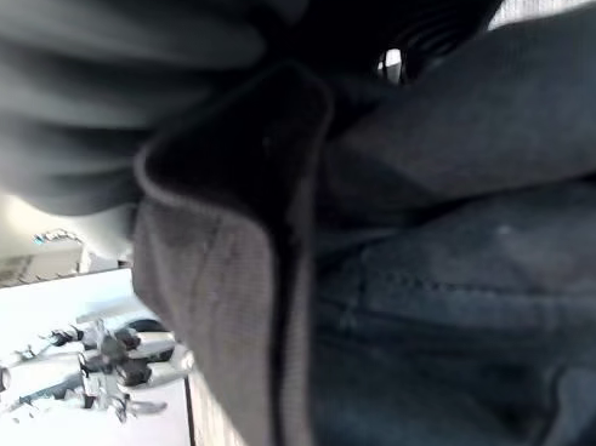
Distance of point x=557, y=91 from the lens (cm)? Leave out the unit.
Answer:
5.7
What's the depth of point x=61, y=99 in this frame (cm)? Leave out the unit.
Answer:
5.9
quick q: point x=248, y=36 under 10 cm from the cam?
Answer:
Yep
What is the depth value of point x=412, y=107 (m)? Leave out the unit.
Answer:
0.070
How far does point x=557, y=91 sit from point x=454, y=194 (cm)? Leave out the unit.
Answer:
2.1
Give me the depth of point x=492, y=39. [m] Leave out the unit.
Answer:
0.065
